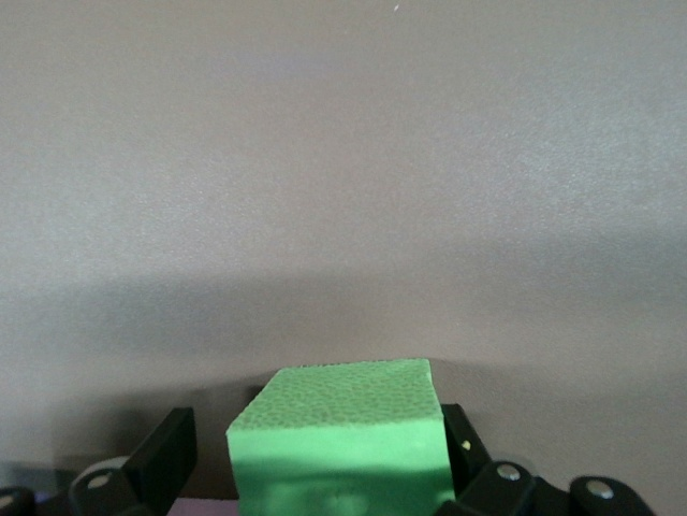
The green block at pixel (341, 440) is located 5.9 centimetres from the end effector's fingertips.
